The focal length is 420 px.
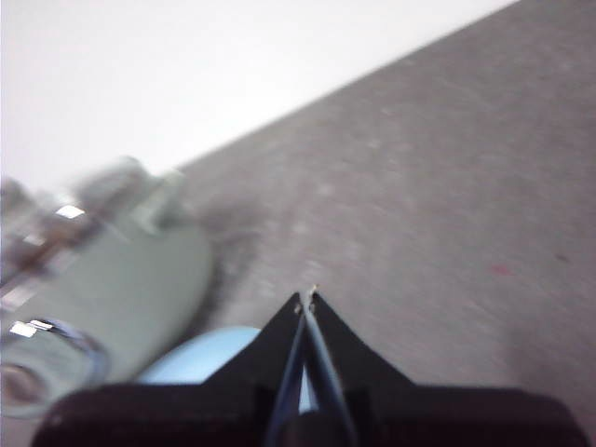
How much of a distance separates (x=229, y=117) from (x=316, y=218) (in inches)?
17.33

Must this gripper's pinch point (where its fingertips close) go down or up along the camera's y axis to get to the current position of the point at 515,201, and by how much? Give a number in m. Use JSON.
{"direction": "up", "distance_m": 0.041}

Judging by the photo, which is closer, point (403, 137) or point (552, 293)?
point (552, 293)

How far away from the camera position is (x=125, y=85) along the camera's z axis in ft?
2.602

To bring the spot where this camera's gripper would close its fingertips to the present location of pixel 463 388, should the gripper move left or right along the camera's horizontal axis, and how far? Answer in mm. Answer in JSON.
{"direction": "right", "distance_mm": 22}

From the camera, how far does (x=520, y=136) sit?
14.58 inches

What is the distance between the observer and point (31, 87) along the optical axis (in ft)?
2.678

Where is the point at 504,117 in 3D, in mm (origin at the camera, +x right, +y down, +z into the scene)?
(191, -100, 406)

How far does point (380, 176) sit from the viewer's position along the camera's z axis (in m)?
0.443

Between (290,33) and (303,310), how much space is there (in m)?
0.673

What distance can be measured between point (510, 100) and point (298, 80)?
407 mm

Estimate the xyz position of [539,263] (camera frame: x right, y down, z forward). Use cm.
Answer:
(14.6, 2.6, 26.3)

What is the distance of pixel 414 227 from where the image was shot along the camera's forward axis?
1.146ft

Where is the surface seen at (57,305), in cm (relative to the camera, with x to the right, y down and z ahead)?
(-18.5, 6.3, 31.4)

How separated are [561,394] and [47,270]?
33.4 centimetres

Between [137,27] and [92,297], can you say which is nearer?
[92,297]

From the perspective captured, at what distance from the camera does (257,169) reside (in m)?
0.647

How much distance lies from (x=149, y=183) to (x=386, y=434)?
1.245 ft

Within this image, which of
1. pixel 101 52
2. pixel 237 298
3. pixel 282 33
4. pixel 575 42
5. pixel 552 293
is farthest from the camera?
pixel 101 52

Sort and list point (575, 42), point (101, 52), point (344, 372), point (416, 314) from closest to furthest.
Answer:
point (344, 372) → point (416, 314) → point (575, 42) → point (101, 52)

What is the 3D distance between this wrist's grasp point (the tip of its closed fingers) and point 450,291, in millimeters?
178

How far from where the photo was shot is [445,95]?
0.509 meters

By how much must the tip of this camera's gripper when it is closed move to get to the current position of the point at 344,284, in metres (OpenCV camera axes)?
(0.032, 0.025, 0.208)

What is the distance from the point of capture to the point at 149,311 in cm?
35.3

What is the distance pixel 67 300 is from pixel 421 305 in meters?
0.259

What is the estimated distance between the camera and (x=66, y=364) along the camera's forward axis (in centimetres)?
32.1
